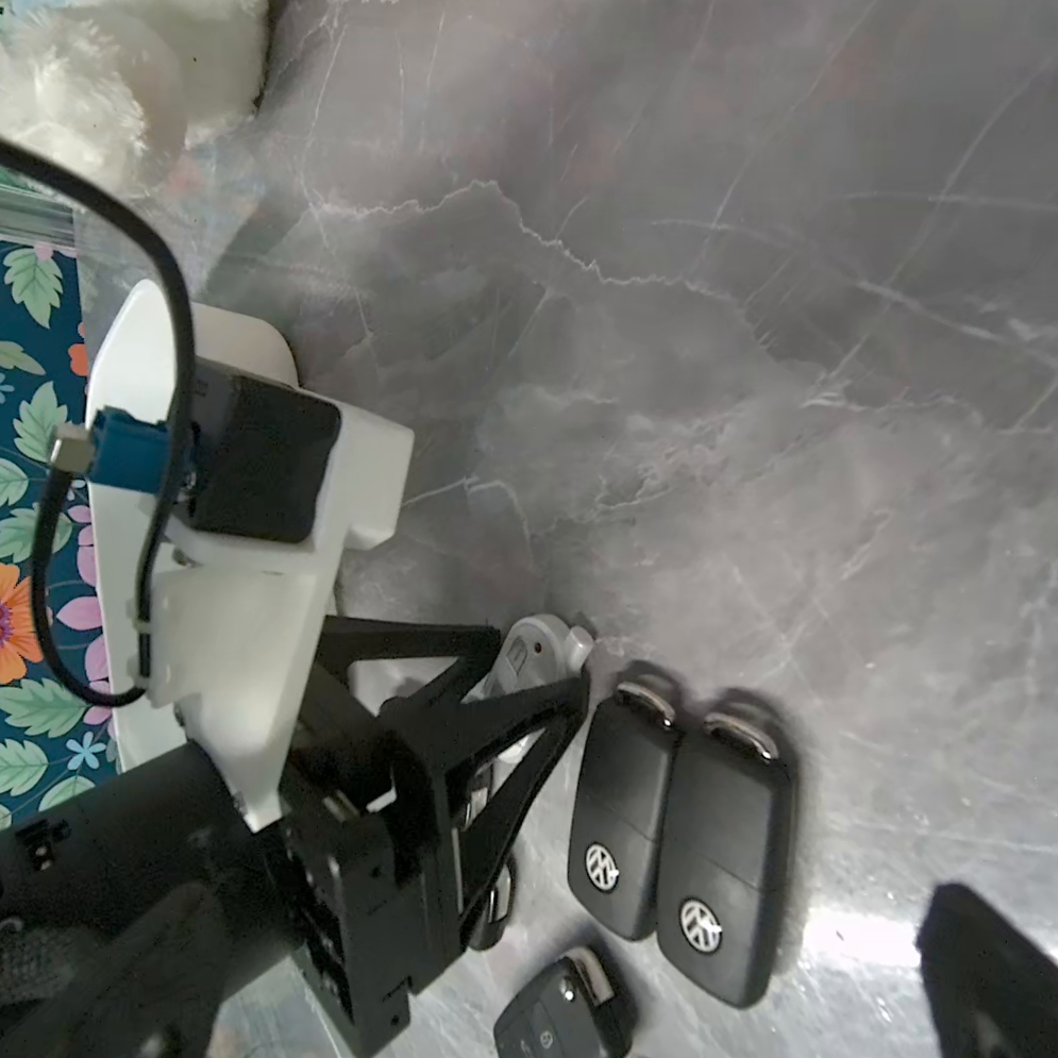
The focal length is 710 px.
Q1. To crop the black flip key at pixel (565, 1023) out of this picture while leaving the black car key at pixel (727, 823) in, which edge, right or left, should the crop come from? Answer in JSON.
A1. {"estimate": "left"}

Q2. Which direction word would mislead someone about where the black car key at pixel (727, 823) is relative to the black flip key at pixel (565, 1023), right or left? Answer in JSON.
A2. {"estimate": "left"}

Q3. Suppose the photo is turned upside down. Does the black car key at pixel (727, 823) end up nearer the top than the black flip key at pixel (565, 1023)? Answer in JSON.
A3. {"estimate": "no"}

